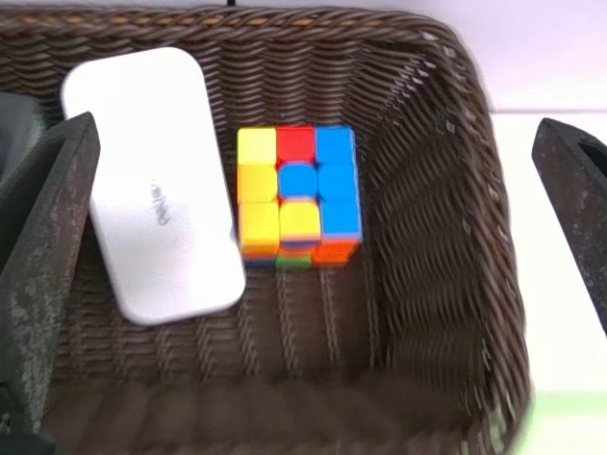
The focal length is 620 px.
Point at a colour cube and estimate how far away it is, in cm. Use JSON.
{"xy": [300, 231], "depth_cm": 28.7}
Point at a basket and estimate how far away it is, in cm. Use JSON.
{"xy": [347, 383], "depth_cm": 30.8}
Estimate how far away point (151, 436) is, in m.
0.240
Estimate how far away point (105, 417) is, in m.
0.262
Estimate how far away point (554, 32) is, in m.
0.308
